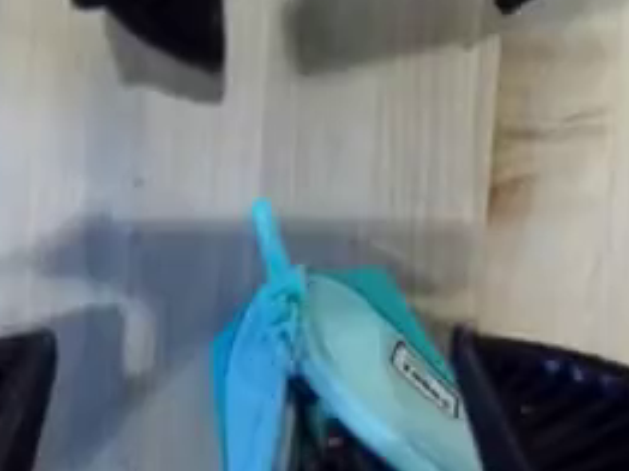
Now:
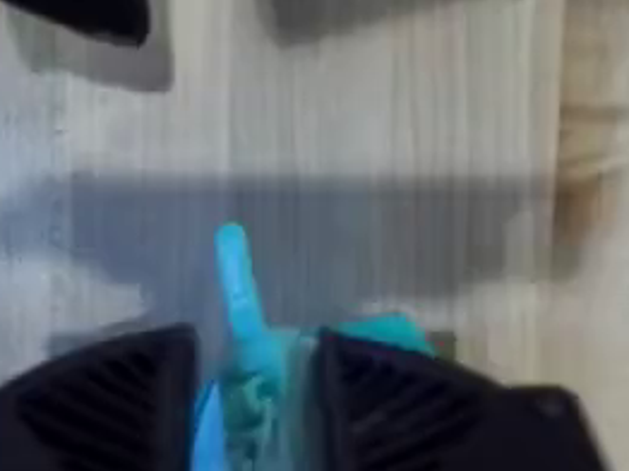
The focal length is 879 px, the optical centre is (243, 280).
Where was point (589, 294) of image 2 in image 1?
[511, 261]
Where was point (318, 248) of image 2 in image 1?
[321, 220]
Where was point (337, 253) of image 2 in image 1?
[334, 224]
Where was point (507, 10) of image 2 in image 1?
[459, 58]
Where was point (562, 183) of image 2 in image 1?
[494, 182]
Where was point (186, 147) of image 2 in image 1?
[231, 144]
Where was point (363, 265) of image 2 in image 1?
[353, 233]
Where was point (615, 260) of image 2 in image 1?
[530, 238]
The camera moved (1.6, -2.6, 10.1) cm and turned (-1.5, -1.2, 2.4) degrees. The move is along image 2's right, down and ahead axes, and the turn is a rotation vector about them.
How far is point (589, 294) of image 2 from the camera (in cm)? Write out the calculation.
Match in image 1: (511, 261)
Lens distortion: small
Corrected for the turn = (511, 261) rotated by (1.5, 1.2, -2.4) degrees = (530, 226)
Shift in y = 226 − 294 = -68 px
Pixels from centre = 226 − 280 = -54 px
Depth = (focal length × move down − pixels from centre × move ahead) / shift = (879 × (-2.6) − (-54) × 10.1) / (-68) = (-2285.4 − (-545.4)) / (-68) = -1740 / (-68) = 25.6 cm
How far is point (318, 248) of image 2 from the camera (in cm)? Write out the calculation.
Match in image 1: (321, 220)
Lens distortion: small
Corrected for the turn = (321, 220) rotated by (1.5, 1.2, -2.4) degrees = (337, 193)
Shift in y = 193 − 248 = -55 px
Pixels from centre = 193 − 280 = -87 px
Depth = (focal length × move down − pixels from centre × move ahead) / shift = (879 × (-2.6) − (-87) × 10.1) / (-55) = (-2285.4 − (-878.7)) / (-55) = -1406.7 / (-55) = 25.6 cm
